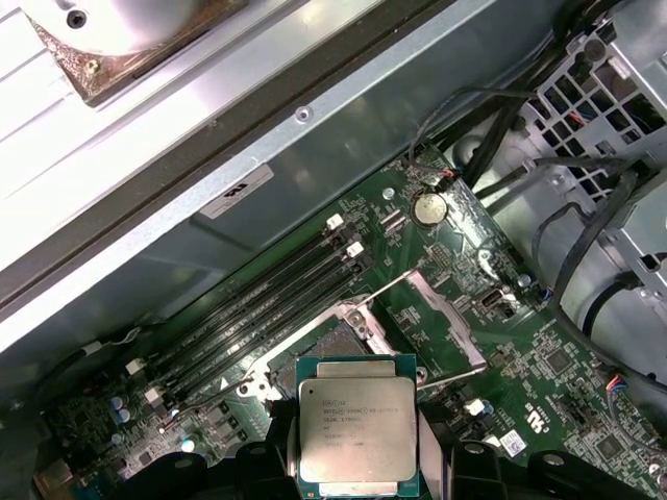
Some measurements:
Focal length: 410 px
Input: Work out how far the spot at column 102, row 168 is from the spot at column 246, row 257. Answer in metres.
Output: 0.133 metres
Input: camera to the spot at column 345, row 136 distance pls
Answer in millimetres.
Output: 169 millimetres
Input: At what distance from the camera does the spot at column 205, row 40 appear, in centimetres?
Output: 30.1 centimetres
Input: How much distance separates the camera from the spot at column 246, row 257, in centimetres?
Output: 25.6 centimetres
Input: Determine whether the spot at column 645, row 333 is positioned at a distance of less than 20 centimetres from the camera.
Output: no
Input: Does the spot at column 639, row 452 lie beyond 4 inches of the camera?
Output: yes
